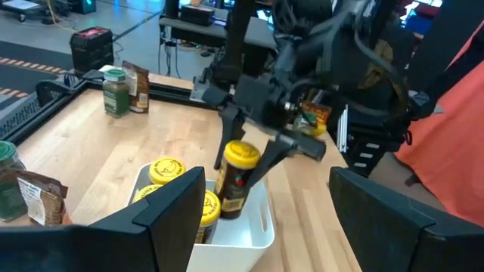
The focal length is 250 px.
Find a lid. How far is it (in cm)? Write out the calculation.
Location: (242, 154)
Endpoints: (225, 148), (257, 161)
Size in pixels = √((257 - 225)² + (161 - 148)²) = 35 px
Real size ≈ 4.4 cm
Depth = focal length × real size / size in pixels = 250 × 4.4 / 35 = 31.4 cm
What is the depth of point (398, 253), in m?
0.065
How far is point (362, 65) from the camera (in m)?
0.264
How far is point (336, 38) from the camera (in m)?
0.249
